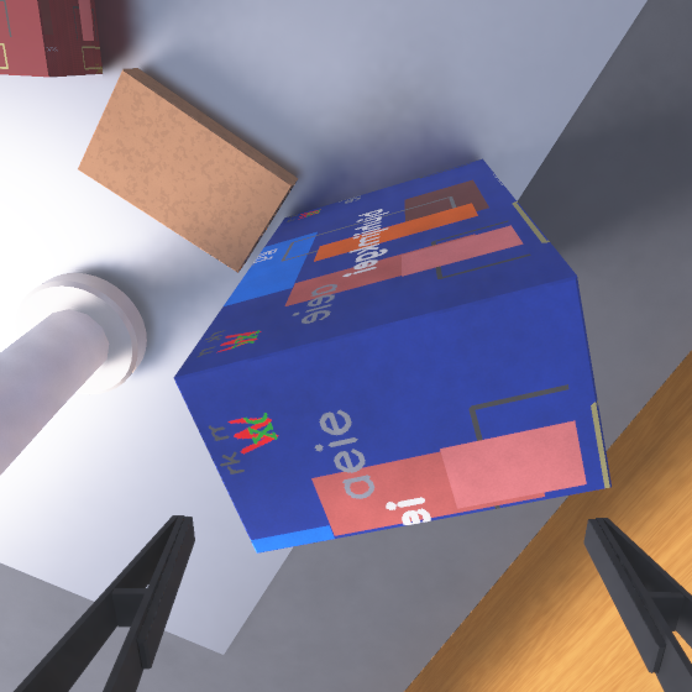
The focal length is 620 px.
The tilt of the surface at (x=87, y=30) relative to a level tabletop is 90 degrees.
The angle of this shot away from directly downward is 26 degrees.
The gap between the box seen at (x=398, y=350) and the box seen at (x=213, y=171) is 0.6 centimeters.
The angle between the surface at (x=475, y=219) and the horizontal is 90 degrees.
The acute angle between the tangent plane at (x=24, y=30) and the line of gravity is 90 degrees.
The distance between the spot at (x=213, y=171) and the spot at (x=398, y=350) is 23.3 centimeters.
